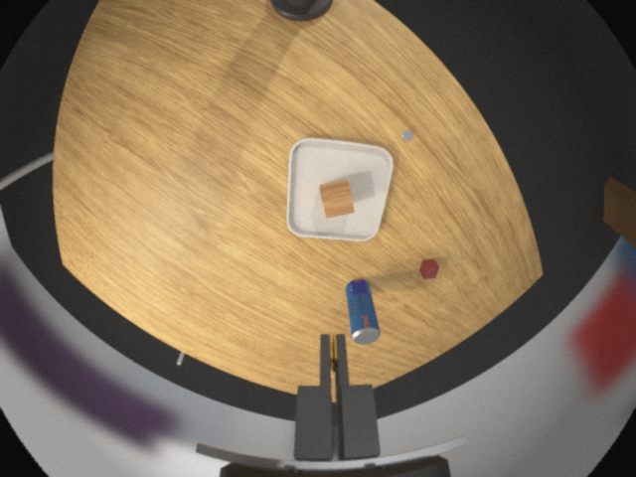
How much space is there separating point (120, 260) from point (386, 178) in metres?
0.684

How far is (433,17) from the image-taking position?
55.7cm

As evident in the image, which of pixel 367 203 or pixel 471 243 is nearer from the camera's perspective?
pixel 367 203

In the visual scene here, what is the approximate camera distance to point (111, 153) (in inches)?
11.68

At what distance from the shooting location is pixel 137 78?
8.98 inches

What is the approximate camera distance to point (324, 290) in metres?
0.483

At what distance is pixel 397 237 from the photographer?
40.8cm

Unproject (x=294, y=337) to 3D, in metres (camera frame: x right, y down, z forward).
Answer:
(-0.066, 0.279, 0.587)

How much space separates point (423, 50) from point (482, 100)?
3.102 feet

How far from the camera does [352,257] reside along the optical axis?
434 millimetres

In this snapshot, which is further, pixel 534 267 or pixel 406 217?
pixel 534 267

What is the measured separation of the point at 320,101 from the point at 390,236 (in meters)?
0.265

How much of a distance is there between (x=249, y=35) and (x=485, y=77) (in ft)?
3.830

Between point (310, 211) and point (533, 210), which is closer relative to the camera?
point (310, 211)

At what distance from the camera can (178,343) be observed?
656 millimetres

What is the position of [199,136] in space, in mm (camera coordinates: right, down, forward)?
(-194, -166, 303)

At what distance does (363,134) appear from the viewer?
31.0 cm
